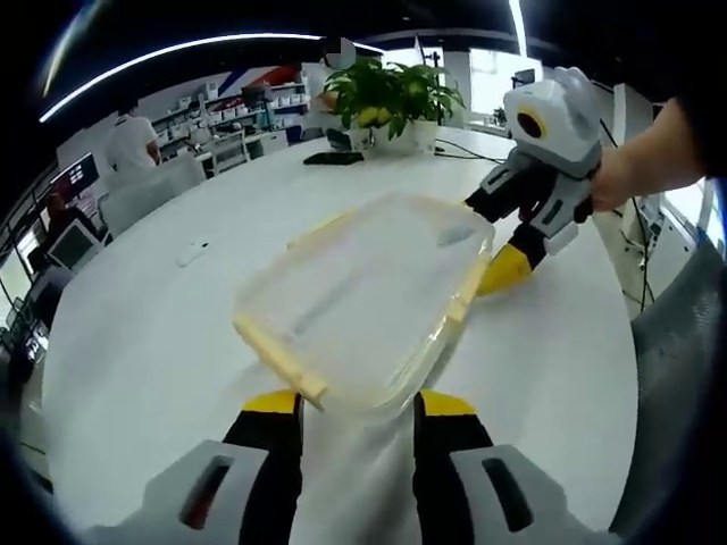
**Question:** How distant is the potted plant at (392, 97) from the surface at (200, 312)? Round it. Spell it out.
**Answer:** Sixty-two centimetres.

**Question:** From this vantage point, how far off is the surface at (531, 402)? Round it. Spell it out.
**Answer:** Twelve centimetres.

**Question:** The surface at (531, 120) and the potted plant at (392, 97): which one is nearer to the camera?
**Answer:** The surface at (531, 120).

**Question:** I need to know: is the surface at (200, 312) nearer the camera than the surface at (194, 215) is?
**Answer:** Yep.

